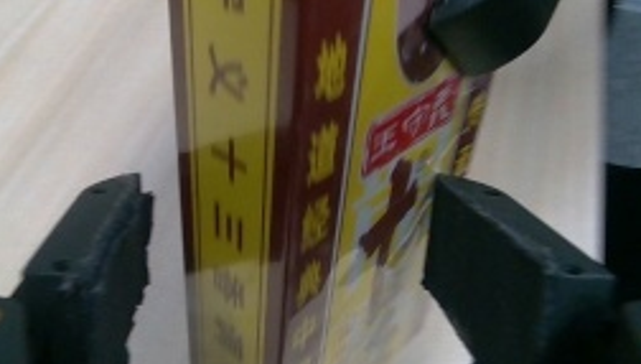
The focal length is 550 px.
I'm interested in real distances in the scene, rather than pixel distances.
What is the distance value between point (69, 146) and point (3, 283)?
5.4cm

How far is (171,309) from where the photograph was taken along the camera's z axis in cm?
15.8

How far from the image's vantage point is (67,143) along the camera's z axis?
187 millimetres

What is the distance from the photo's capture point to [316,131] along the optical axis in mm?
67

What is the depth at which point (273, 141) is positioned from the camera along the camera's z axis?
66mm

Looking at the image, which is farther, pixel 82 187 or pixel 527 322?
pixel 82 187

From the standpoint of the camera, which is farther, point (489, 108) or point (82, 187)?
point (489, 108)

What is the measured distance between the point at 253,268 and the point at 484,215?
0.113 ft

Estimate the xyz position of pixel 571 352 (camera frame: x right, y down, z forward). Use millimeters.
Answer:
(30, 21, 72)

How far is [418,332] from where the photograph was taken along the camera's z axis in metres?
0.161

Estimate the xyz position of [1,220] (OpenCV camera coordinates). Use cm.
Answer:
(-10.5, 1.3, 16.7)

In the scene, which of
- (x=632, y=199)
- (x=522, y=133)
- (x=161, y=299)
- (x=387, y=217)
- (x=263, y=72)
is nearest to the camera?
(x=263, y=72)

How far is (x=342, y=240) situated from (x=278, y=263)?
13mm

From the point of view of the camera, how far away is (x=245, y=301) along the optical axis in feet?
0.268

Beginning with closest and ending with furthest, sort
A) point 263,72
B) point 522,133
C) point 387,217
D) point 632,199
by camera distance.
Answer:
point 263,72
point 387,217
point 522,133
point 632,199

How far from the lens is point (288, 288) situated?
0.249 ft

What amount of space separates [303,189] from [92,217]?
0.113 ft

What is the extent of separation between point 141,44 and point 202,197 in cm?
16.1

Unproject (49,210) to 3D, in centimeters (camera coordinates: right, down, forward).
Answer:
(-9.0, 0.9, 17.1)

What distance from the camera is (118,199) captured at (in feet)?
0.281

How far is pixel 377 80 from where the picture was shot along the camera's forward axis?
7.3 centimetres
